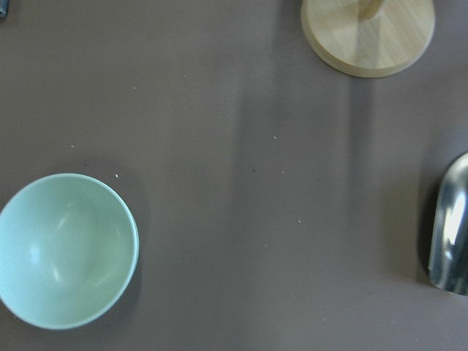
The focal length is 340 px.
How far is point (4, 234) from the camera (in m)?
0.315
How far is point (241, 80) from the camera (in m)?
0.382
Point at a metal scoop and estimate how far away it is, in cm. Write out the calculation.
Pixel: (450, 227)
Opposite edges: (447, 168), (447, 291)
Apparent size = 291 - 168 = 123 px
Physical size ≈ 11.9 cm
Depth = focal length * physical size / apparent size = 340 * 11.9 / 123 = 32.9 cm
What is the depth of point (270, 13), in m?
0.397
